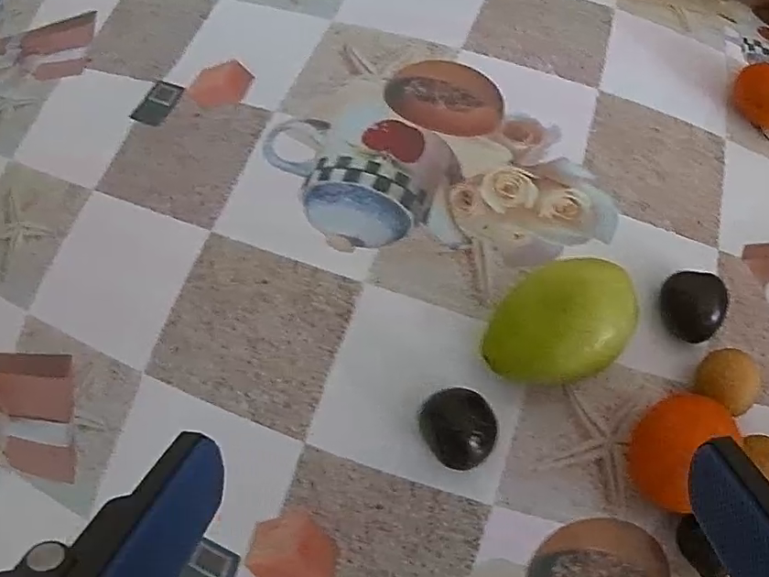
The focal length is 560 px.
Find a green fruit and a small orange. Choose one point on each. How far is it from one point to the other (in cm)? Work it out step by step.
Green fruit: at (566, 320), depth: about 17.0 cm
Small orange: at (672, 430), depth: about 16.3 cm
Difference across the image: about 4.9 cm
Depth difference = 17.0 - 16.3 = 0.7 cm
Distance = sqrt(difference across the image^2 + depth difference^2) = sqrt(4.9^2 + 0.7^2) = 4.9 cm
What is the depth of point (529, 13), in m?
0.265
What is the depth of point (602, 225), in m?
0.222
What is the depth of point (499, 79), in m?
0.247
